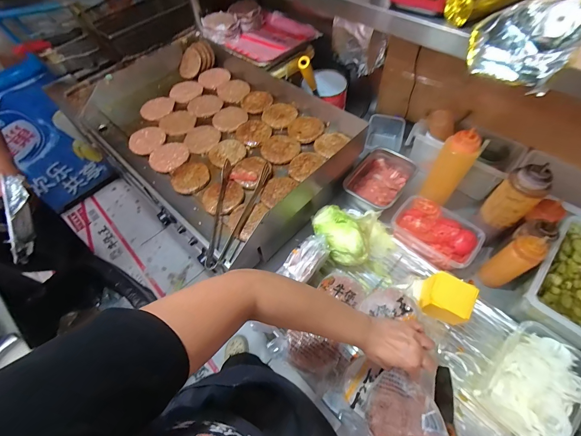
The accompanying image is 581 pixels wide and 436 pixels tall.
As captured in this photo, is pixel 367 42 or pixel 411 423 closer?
pixel 411 423

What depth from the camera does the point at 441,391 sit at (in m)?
0.54

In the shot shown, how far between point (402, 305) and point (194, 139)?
0.66m

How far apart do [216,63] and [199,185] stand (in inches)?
19.36

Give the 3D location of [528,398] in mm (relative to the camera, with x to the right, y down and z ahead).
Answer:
(414, 315, 486)

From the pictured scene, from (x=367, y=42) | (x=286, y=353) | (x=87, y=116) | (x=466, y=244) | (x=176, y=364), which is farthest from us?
(x=87, y=116)

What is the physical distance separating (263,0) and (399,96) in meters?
0.58

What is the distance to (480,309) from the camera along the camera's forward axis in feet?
2.13

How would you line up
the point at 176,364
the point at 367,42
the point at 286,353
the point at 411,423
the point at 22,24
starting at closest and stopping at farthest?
1. the point at 176,364
2. the point at 411,423
3. the point at 286,353
4. the point at 367,42
5. the point at 22,24

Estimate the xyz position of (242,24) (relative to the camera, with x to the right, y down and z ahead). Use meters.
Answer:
(-0.154, -0.614, 0.887)

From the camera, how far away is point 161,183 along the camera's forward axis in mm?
721

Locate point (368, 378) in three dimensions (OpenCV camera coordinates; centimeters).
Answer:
(14.6, 30.0, 52.2)

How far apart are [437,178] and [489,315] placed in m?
0.34

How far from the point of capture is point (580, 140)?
70.9cm

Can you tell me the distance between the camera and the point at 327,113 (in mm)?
799

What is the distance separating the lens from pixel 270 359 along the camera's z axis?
1.25 meters

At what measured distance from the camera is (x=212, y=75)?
0.92 m

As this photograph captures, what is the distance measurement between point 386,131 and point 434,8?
1.555 feet

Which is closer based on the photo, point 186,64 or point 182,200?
point 182,200

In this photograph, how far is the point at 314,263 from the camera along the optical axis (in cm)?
60.5

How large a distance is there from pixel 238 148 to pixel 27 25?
1206 millimetres

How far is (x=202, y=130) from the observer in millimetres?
792

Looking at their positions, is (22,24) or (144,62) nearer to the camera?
(144,62)
